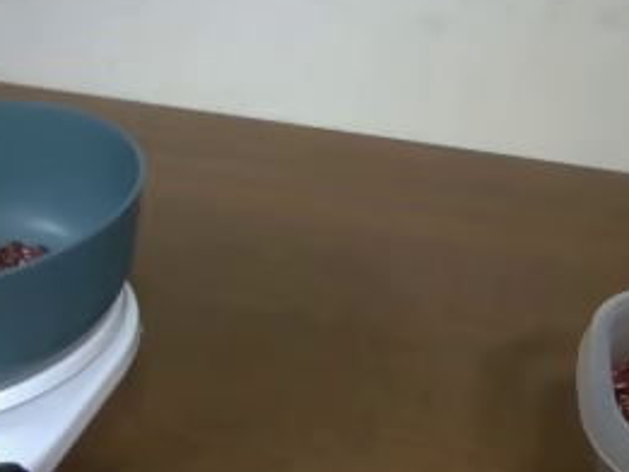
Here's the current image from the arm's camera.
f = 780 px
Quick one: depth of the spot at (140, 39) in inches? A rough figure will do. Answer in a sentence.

The distance between the lens and the spot at (140, 39) is 26 inches.

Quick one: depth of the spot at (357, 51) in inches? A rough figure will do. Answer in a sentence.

The distance between the lens and the spot at (357, 51) is 24 inches.

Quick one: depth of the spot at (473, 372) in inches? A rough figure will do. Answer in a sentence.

The distance between the lens and the spot at (473, 372) is 15 inches.

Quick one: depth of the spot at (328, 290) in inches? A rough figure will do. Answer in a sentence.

The distance between the lens and the spot at (328, 290) is 18 inches.

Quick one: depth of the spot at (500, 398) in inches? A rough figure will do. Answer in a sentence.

The distance between the lens and the spot at (500, 398) is 14 inches.

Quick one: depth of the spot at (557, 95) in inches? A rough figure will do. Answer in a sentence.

The distance between the lens and the spot at (557, 95) is 23 inches.

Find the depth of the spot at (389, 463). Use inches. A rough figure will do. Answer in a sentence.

The spot at (389, 463) sits 13 inches from the camera.

